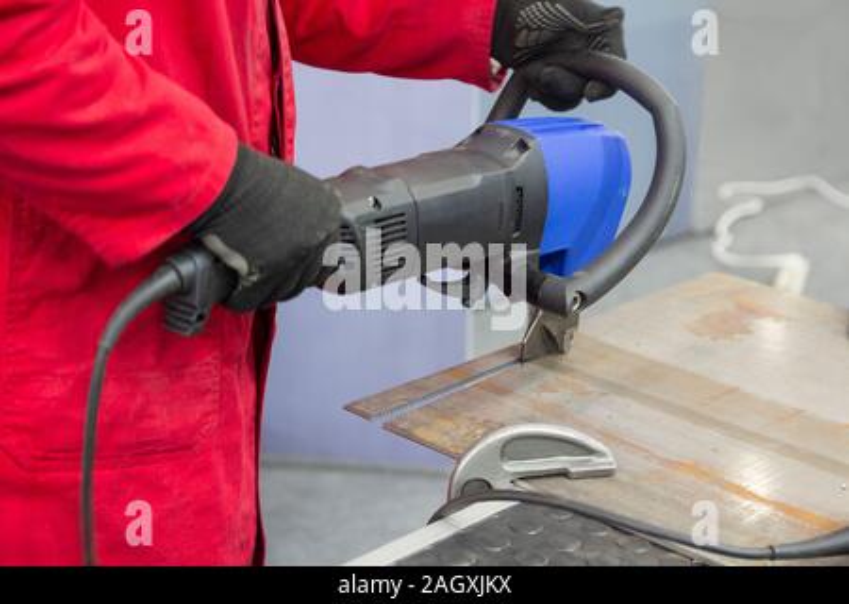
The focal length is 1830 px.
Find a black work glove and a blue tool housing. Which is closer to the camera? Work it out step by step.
Black work glove: at (270, 229), depth ~ 128.3 cm
Blue tool housing: at (580, 189), depth ~ 152.6 cm
Depths: 128.3 < 152.6
Closer to the camera: black work glove
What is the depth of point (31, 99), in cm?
120.2
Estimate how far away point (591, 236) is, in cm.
155.9
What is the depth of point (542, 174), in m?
1.49
